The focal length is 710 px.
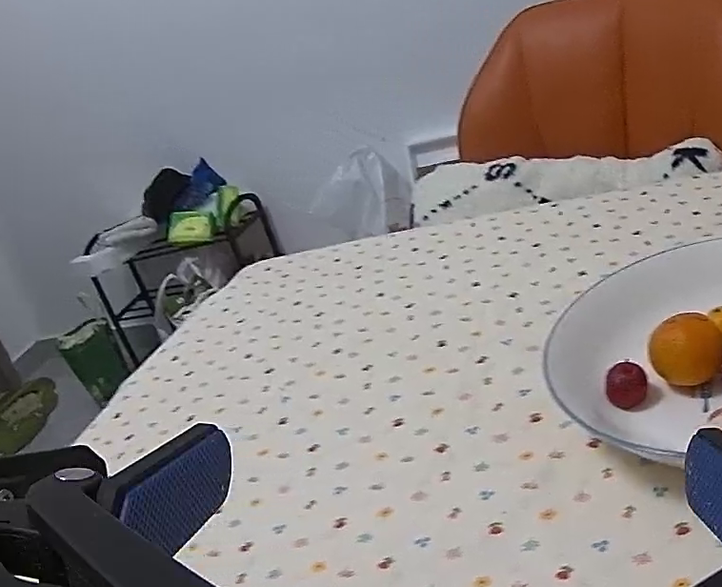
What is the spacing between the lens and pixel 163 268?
223.1cm

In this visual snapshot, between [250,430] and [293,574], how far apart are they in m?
0.155

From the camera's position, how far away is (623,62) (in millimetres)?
900

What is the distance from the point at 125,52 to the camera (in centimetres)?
210.7

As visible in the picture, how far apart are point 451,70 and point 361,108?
0.285 metres

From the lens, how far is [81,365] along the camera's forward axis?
2.286m

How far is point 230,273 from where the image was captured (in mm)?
2142

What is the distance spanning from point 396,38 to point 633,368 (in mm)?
1659

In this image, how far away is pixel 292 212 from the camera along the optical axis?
219.6cm

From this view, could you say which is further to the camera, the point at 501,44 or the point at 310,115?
the point at 310,115

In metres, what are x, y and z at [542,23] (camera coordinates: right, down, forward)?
(0.260, -0.398, 0.969)

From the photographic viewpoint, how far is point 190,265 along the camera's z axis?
2.106 metres

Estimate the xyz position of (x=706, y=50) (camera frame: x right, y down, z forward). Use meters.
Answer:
(0.419, -0.299, 0.765)

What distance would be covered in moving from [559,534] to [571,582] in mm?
31

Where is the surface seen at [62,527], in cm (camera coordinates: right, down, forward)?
(-3.7, 2.8, 7.7)

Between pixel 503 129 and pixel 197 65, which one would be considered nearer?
pixel 503 129

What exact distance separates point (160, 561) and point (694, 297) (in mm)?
405

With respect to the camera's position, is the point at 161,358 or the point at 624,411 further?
the point at 161,358

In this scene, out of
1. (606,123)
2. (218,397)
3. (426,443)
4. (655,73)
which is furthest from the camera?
(606,123)

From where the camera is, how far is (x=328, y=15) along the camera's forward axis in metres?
1.866

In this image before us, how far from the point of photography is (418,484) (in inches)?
14.81

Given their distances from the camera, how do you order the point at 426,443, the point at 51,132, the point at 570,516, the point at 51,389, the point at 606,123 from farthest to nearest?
1. the point at 51,389
2. the point at 51,132
3. the point at 606,123
4. the point at 426,443
5. the point at 570,516

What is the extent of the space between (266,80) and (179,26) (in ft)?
1.095
